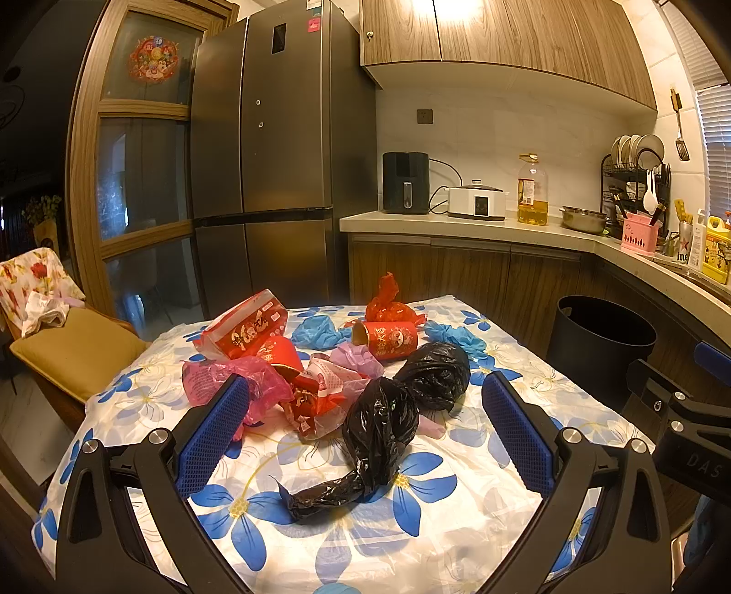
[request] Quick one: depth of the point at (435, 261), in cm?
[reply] It's roughly 99.5cm from the lens.
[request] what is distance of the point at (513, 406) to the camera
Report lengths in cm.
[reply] The point at (513, 406) sits about 8.3cm away.
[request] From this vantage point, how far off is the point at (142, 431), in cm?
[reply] Its depth is about 22.4cm.
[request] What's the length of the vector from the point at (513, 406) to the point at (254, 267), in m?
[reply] Best guess: 1.125m.
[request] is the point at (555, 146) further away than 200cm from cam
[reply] no
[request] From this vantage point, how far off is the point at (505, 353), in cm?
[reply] I'd estimate 43.3cm.
